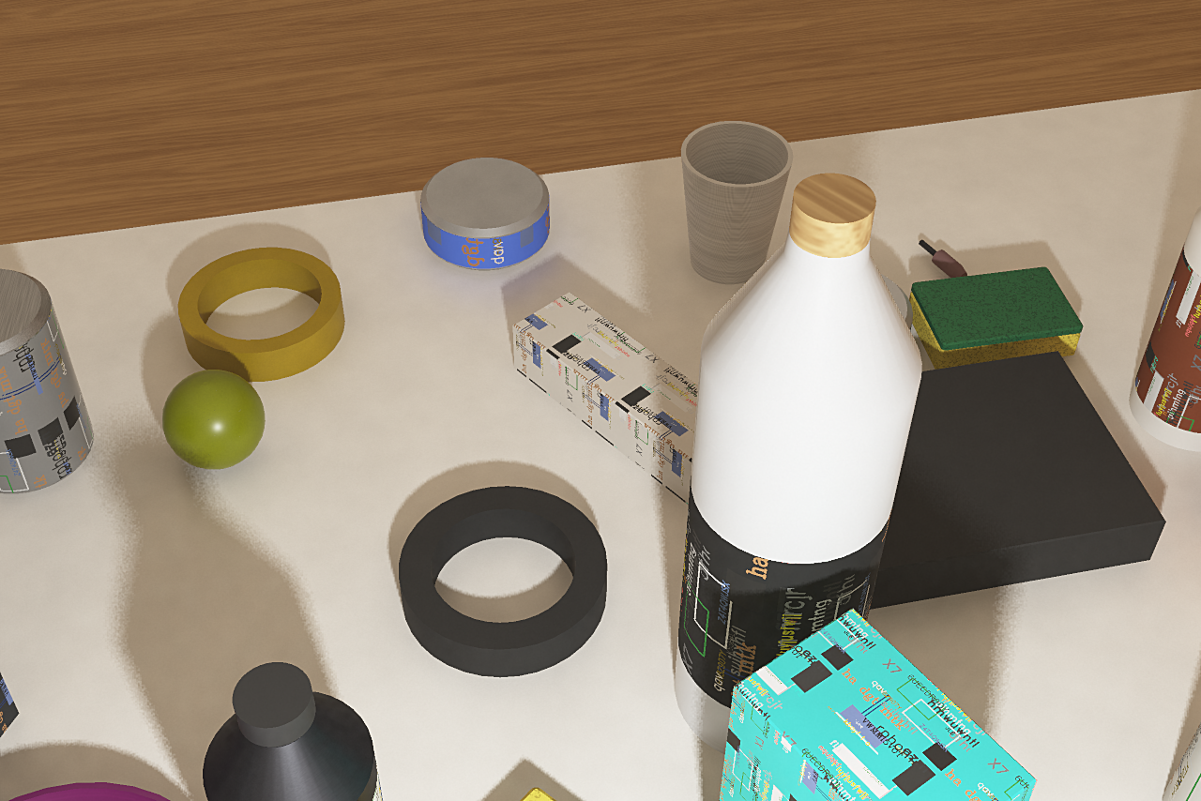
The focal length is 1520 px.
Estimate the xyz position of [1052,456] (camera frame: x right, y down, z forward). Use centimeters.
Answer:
(25.0, 3.1, 84.2)

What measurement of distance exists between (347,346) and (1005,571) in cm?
41.7

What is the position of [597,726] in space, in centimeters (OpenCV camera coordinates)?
(-0.2, 16.2, 75.5)

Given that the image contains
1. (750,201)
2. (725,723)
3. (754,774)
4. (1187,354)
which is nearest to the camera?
(754,774)

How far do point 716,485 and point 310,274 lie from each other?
1.398ft

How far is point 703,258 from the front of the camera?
0.985m

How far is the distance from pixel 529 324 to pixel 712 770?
0.982ft

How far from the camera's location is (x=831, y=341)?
1.858 feet

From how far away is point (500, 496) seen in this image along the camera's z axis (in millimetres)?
830

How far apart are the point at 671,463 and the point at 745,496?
23.7 centimetres

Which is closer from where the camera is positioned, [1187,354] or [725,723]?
[725,723]

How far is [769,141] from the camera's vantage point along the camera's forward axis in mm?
969

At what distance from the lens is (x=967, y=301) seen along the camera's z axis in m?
0.946

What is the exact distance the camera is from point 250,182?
6.809ft

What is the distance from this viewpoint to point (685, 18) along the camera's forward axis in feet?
7.831

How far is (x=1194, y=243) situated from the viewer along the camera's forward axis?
0.821 meters

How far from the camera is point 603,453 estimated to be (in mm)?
886

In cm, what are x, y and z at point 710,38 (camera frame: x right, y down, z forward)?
(17.0, -55.7, 234.5)

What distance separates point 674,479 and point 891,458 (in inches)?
10.25

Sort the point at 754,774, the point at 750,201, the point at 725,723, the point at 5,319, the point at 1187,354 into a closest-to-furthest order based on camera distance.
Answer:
the point at 754,774
the point at 725,723
the point at 5,319
the point at 1187,354
the point at 750,201

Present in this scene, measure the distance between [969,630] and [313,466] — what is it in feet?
1.235

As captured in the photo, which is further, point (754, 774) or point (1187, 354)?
point (1187, 354)
